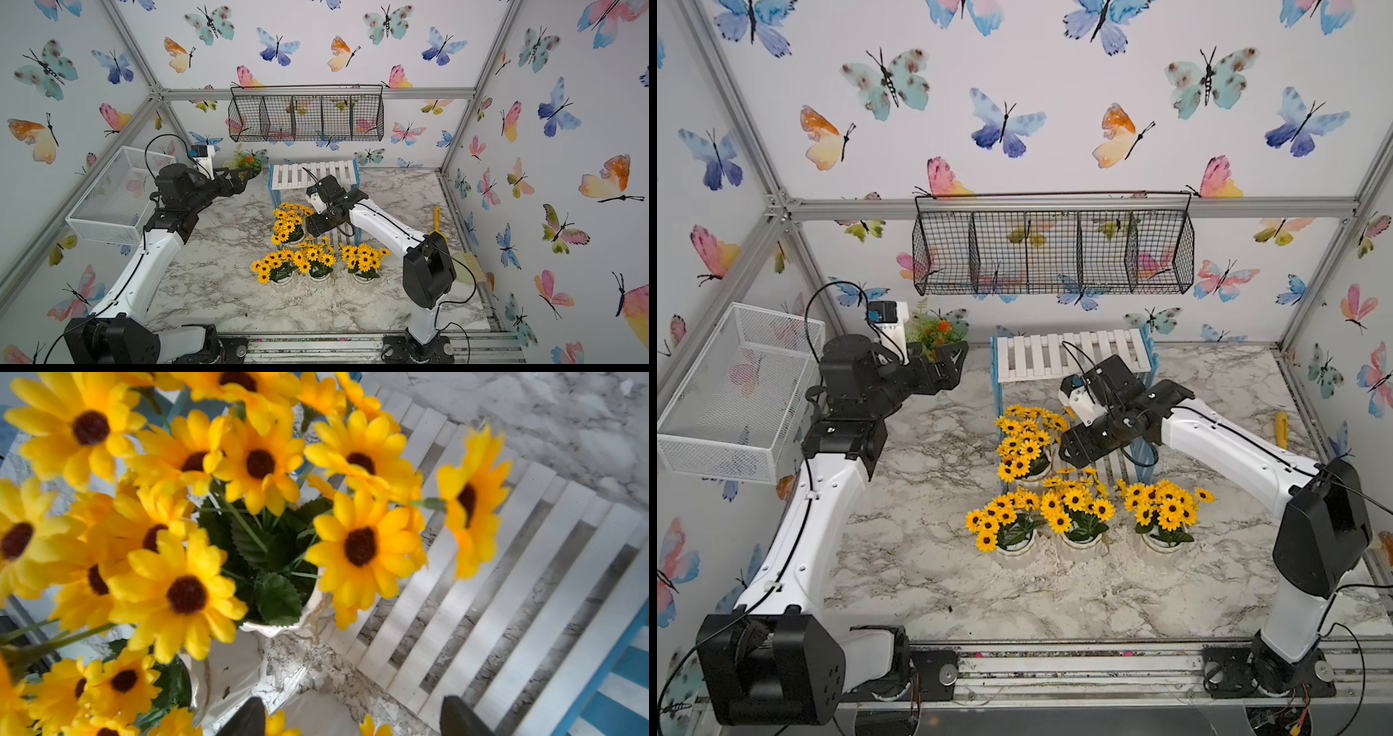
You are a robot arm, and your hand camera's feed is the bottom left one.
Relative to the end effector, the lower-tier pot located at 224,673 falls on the left.
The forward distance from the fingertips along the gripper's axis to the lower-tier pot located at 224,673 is 0.09 m.
